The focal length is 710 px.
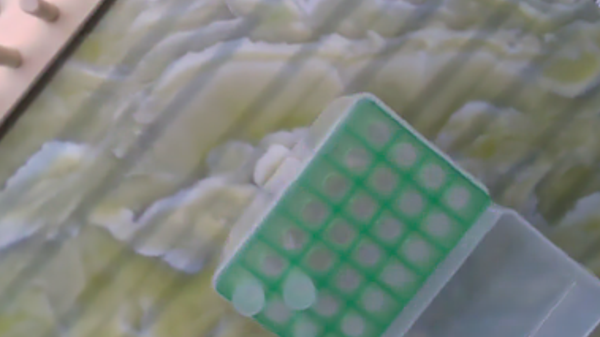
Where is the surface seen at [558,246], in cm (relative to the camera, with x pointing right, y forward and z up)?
(18.1, 49.6, -5.4)

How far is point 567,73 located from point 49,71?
0.345 m

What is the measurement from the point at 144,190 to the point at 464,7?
248mm

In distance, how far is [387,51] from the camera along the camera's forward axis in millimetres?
483

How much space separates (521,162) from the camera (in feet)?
1.609

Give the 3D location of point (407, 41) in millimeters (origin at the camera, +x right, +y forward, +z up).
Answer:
(72, 483, 85)

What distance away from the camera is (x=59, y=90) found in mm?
481

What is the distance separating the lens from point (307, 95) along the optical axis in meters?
0.484

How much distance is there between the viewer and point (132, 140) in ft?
1.589

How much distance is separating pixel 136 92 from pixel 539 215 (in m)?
0.287

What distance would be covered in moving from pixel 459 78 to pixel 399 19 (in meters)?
0.057

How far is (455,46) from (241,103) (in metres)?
0.149

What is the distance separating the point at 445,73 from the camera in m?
0.485

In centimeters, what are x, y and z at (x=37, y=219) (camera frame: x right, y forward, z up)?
(-17.7, 48.7, -3.4)

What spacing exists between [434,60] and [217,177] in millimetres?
167

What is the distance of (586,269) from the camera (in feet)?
1.632

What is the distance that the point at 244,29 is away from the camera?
1.574 feet

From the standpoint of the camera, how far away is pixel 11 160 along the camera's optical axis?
0.484m
